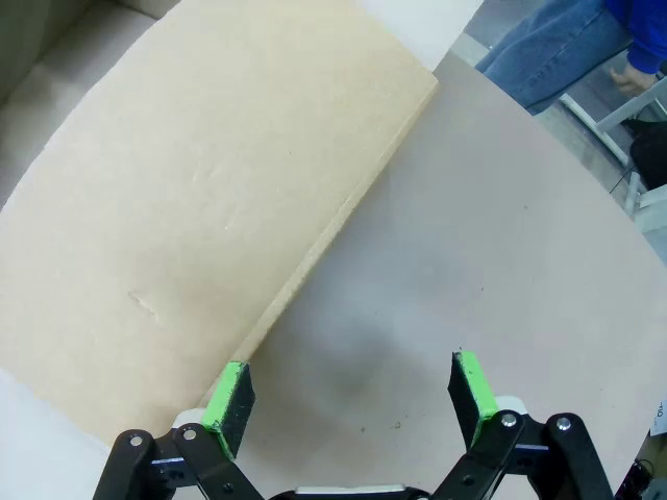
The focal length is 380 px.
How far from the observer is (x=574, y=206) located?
1.021 ft

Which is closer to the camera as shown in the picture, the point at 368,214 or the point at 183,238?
the point at 183,238

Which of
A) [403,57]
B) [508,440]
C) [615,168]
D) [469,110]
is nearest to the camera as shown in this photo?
[508,440]

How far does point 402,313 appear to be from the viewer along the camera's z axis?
0.27 metres

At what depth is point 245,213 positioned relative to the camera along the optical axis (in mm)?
151

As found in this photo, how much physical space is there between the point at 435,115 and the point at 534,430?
0.903 ft

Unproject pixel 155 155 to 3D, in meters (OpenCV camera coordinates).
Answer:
(-0.072, -0.042, 0.137)

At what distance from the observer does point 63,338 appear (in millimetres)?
124

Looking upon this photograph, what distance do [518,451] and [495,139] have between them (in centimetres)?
28.9

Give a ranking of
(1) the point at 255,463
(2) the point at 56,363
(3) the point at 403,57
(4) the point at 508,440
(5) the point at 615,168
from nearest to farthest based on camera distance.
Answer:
1. (4) the point at 508,440
2. (2) the point at 56,363
3. (3) the point at 403,57
4. (1) the point at 255,463
5. (5) the point at 615,168

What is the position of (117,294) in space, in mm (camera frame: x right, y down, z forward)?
(-86, 14, 133)

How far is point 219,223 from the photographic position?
0.484 feet

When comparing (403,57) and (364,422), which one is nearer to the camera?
(403,57)

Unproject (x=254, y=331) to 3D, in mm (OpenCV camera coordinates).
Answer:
(-34, 30, 154)

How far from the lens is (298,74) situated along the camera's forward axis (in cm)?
15.7

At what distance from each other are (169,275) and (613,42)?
85.9cm

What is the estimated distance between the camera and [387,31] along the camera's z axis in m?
0.17

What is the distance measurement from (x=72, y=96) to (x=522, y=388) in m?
0.47

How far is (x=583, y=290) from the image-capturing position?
0.30 meters

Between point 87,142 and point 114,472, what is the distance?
123mm

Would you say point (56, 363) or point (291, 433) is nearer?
point (56, 363)

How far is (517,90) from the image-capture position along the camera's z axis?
0.78 metres

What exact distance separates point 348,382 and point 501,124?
10.35 inches
